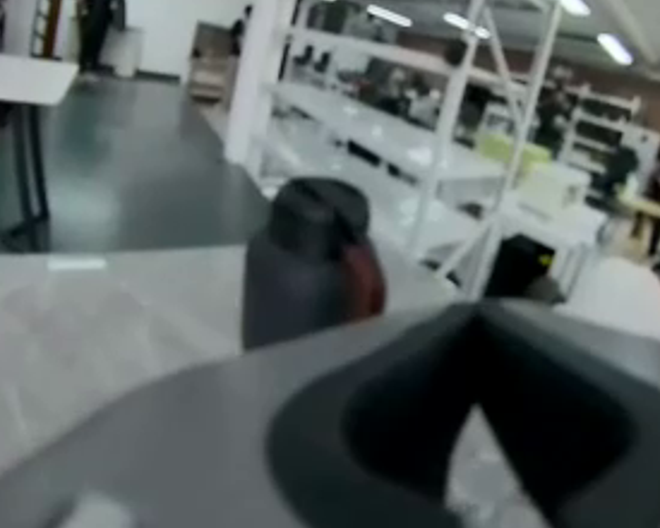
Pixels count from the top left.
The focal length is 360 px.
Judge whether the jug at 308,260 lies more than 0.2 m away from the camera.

yep

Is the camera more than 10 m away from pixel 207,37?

nope

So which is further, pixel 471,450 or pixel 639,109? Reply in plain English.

My answer is pixel 639,109.

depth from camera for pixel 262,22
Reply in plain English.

2.42 m or so.

